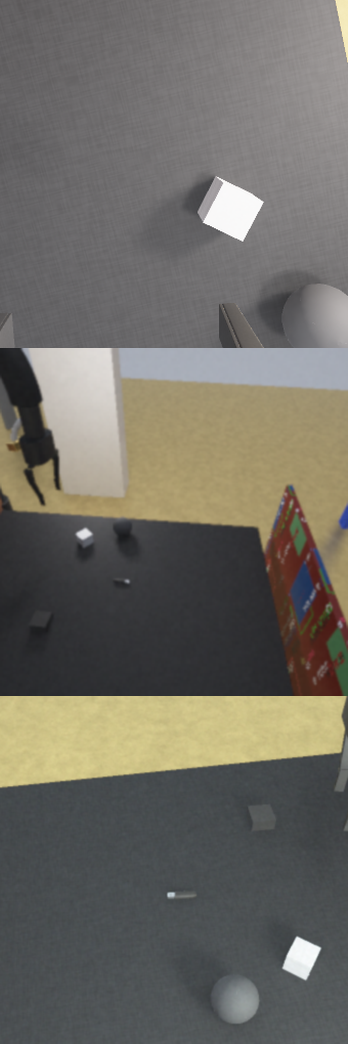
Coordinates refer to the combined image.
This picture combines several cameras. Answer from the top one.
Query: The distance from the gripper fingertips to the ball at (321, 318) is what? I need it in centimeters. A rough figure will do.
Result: Around 26 centimeters to the ball at (321, 318).
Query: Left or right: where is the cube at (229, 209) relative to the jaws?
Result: I'd say right.
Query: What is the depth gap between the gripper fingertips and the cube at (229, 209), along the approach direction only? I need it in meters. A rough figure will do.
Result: Estimated 0.21 meters.
